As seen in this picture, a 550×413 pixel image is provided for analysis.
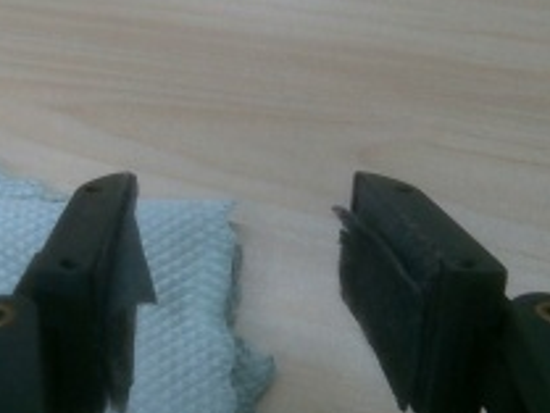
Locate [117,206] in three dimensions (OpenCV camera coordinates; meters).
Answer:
(-0.024, 0.000, 0.086)

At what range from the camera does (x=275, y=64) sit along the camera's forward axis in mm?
185

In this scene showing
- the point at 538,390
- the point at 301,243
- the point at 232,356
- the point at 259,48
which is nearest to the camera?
the point at 538,390

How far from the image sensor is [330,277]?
6.30 inches

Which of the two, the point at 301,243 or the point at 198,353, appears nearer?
the point at 198,353

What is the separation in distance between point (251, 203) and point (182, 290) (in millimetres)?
33

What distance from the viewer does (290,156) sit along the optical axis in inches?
6.81

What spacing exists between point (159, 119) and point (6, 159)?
0.049 meters

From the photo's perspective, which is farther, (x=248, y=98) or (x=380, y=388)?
(x=248, y=98)

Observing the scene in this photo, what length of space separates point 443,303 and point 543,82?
138 mm

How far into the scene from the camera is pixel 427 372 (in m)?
0.078

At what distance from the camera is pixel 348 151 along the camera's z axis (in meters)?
0.175

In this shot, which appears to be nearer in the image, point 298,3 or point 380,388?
point 380,388

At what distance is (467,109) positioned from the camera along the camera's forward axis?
183mm

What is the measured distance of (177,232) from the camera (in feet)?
0.507

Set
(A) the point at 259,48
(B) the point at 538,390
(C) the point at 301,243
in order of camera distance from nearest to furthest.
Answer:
(B) the point at 538,390 → (C) the point at 301,243 → (A) the point at 259,48

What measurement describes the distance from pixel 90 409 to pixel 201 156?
0.107 metres

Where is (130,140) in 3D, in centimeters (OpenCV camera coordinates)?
(-4.5, -2.0, 17.2)

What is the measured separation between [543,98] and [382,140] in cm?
5.2

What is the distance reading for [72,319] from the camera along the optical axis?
0.225 feet

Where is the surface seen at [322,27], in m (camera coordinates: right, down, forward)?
(0.015, -0.060, 0.192)

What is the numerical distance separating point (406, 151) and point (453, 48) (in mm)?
42

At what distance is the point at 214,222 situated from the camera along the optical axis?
15.6cm
